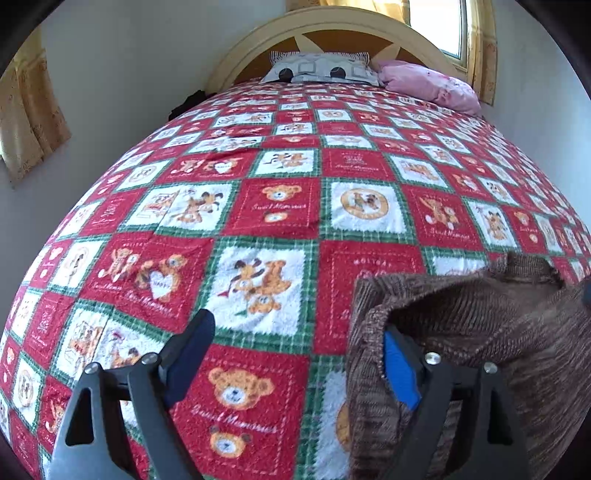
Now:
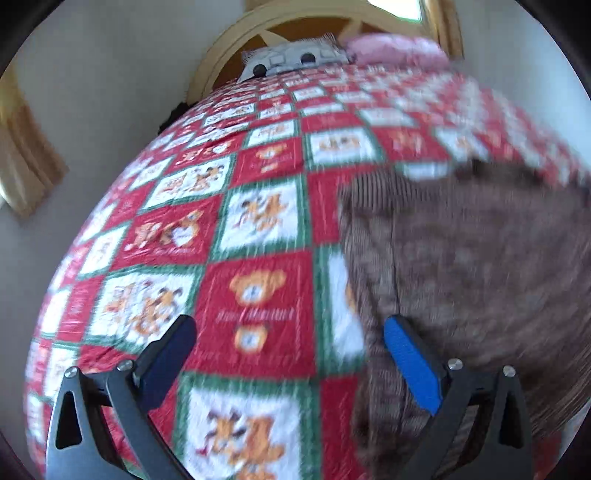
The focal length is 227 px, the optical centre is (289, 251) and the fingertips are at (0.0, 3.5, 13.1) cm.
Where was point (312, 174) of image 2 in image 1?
[327, 242]
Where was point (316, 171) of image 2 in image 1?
[333, 238]
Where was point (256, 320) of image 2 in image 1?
[235, 427]
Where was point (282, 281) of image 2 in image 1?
[269, 390]
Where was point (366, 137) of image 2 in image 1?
[396, 200]
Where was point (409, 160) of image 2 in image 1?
[441, 245]
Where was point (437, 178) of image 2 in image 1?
[467, 277]
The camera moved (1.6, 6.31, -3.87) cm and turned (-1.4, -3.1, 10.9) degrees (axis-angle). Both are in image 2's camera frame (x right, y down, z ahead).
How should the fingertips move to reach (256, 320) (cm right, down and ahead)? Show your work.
Same point in image 1: (235, 427)
Lens distortion: too large to triangulate
Depth ≈ 14.9 cm
Right of the camera ≈ -2.2 cm
Down from the camera ≈ 4.7 cm
Offset = (right, down, depth) - fingertips = (-2.2, 4.7, 14.9) - (0.0, 3.5, 13.1) = (-2.2, 1.2, 1.8) cm
Would the fingertips close on that exact spot? maybe
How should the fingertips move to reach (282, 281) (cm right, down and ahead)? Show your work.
Same point in image 1: (269, 390)
Lens distortion: too large to triangulate
Depth ≈ 16.4 cm
Right of the camera = (x - centre x) · depth / focal length = (282 - 289) · 16.4 / 227 = -0.5 cm
Down from the camera = (y - centre y) · depth / focal length = (281 - 251) · 16.4 / 227 = 2.2 cm
Offset = (right, down, depth) - fingertips = (-0.5, 2.2, 16.4) - (0.0, 3.5, 13.1) = (-0.5, -1.3, 3.3) cm
Would the fingertips close on that exact spot? no
